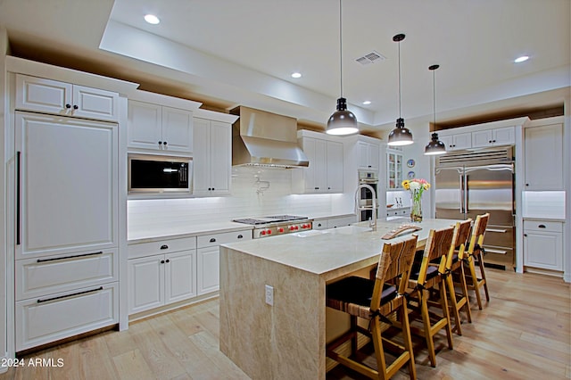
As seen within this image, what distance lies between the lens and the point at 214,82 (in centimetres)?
339

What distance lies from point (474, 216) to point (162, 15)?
5.44 meters

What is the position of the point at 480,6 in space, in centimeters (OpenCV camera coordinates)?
(168, -158, 252)

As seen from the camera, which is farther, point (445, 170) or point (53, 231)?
point (445, 170)

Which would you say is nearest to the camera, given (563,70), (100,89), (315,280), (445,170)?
(315,280)

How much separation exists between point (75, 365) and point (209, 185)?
2.27m

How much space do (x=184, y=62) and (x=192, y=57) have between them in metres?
0.12

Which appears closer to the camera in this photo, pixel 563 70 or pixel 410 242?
pixel 410 242

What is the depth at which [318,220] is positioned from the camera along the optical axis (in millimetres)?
4887

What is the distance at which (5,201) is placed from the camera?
225cm

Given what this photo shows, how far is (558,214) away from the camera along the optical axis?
15.6 feet

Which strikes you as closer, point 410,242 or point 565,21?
point 410,242

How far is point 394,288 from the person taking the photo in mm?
2070

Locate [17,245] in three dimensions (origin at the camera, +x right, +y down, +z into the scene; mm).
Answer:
(-2137, 444, 2326)

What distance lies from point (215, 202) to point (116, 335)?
206 centimetres

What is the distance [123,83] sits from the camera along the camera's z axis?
2.75 meters

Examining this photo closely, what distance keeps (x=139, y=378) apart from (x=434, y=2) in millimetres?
3759

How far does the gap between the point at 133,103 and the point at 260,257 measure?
7.77 ft

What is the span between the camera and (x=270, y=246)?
2.35 metres

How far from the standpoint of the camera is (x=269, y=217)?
15.9 ft

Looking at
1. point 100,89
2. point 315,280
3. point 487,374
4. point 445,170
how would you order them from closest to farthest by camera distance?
point 315,280 → point 487,374 → point 100,89 → point 445,170

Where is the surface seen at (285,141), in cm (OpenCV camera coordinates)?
(-1, -80, 480)

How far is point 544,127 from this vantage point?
458 centimetres
